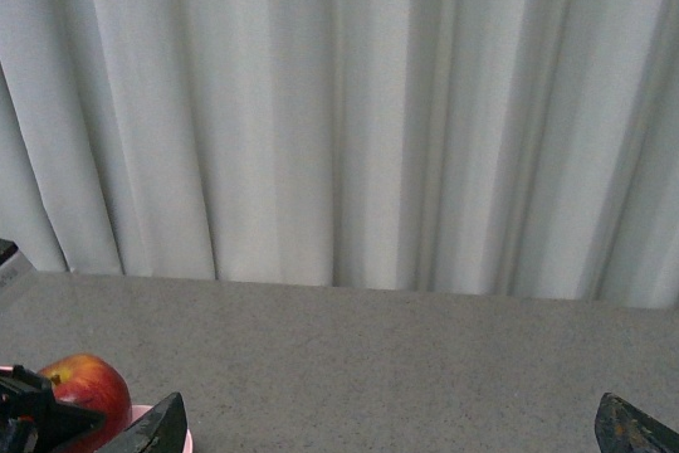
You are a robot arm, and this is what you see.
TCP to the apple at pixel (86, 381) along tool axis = 0.192 meters
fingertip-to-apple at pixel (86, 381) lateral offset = 0.185 meters left
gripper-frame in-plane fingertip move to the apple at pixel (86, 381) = 0.185 meters left and 0.157 meters down
